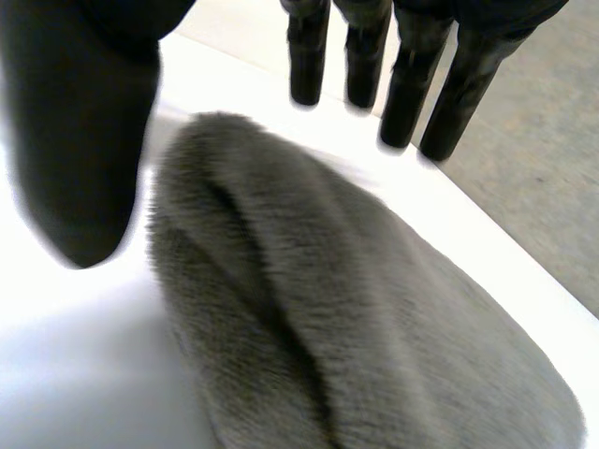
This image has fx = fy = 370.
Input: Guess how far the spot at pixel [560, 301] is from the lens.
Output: Approx. 51.7 centimeters
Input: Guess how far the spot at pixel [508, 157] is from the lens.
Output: Approx. 65.7 centimeters
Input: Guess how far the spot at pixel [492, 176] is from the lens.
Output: Approx. 67.6 centimeters
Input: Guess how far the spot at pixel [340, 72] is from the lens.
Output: Approx. 74.6 centimeters
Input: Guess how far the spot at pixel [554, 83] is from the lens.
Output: Approx. 61.0 centimeters
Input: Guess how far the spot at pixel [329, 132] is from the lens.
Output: Approx. 57.9 centimeters
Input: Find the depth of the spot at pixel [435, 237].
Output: Approx. 46.5 centimeters
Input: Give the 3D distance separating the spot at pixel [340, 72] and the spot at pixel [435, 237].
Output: Approx. 43.6 centimeters
